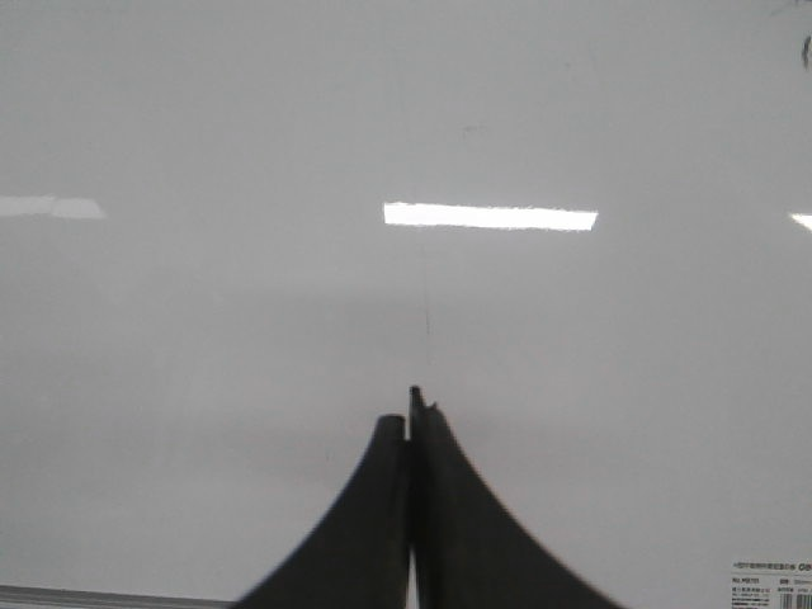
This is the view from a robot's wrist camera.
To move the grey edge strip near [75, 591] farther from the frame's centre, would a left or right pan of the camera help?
right

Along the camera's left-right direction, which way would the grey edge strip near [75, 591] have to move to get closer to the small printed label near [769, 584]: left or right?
right

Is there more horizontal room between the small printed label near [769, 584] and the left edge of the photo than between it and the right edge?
yes

